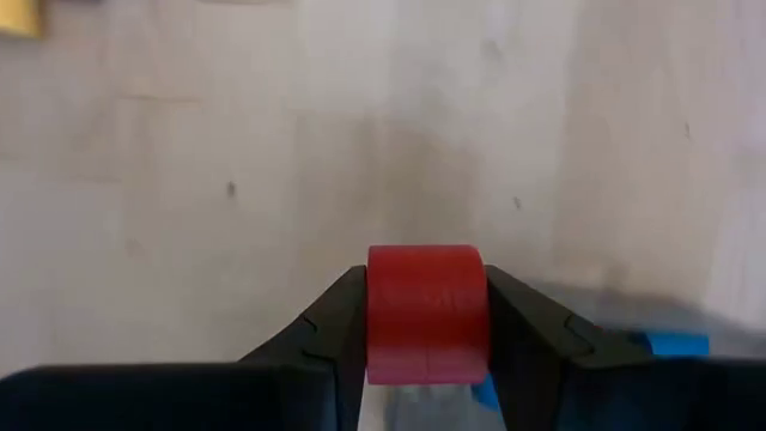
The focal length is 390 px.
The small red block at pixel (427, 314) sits 2.0 cm from the gripper's fingertips.
